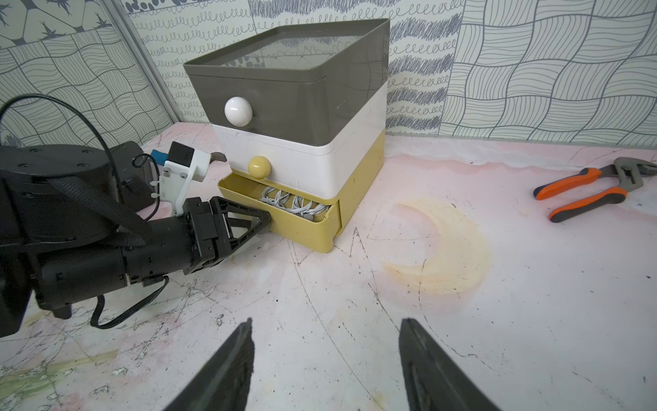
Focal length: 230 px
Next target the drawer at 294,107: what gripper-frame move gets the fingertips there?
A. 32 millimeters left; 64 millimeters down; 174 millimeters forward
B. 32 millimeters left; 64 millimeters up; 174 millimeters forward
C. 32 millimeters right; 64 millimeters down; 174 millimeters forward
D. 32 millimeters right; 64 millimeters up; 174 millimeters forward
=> B
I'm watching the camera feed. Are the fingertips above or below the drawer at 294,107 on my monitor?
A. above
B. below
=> B
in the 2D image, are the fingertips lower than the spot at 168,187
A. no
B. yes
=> B
